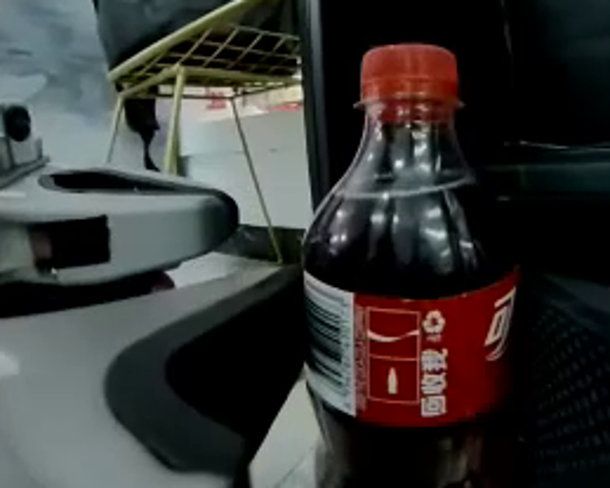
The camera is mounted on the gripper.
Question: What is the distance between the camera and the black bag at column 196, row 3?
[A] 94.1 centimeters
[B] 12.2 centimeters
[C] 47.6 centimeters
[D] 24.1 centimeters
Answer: C

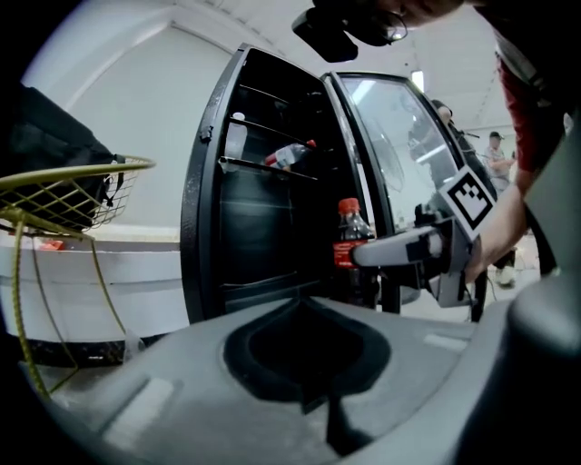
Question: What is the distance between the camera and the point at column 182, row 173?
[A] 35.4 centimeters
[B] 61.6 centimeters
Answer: B

